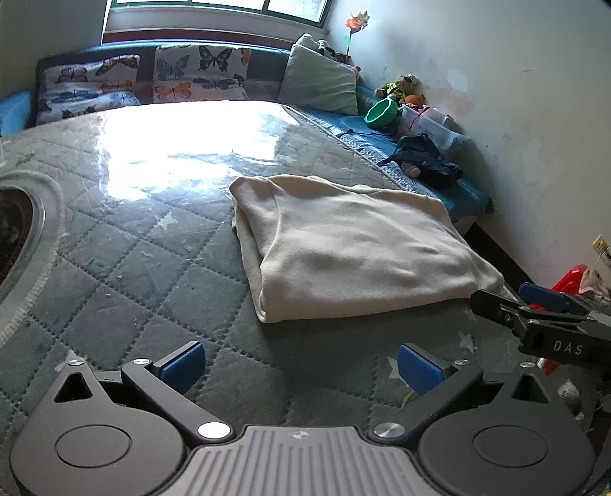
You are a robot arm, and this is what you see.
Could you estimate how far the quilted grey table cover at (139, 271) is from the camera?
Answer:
From where the picture was taken, the quilted grey table cover at (139, 271) is about 20.1 centimeters away.
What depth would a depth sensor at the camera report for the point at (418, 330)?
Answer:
Seen from the camera, the point at (418, 330) lies at a depth of 23.2 centimeters.
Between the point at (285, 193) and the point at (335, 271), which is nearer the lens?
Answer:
In this photo, of the point at (335, 271) and the point at (285, 193), the one closer to the camera is the point at (335, 271).
